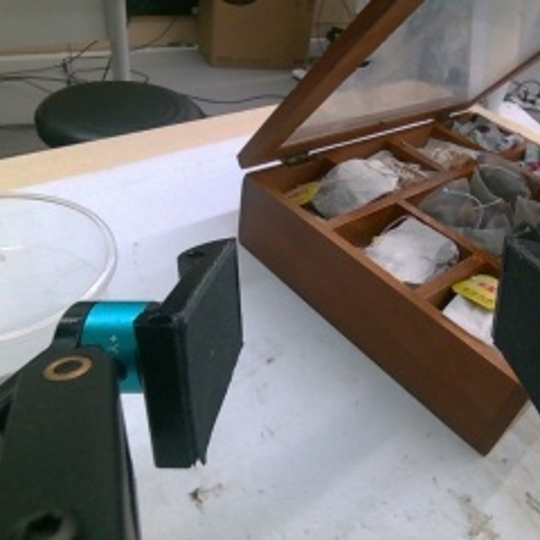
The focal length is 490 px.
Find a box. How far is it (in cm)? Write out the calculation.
Pixel: (255, 32)
Endpoints: (199, 34), (309, 34)
Apparent size = 309 - 199 = 110 px
Real size ~ 55.2 cm
Depth = focal length * real size / apparent size = 490 * 55.2 / 110 = 245.9 cm
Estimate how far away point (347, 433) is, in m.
0.227
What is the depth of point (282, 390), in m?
0.239
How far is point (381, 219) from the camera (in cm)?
28.9
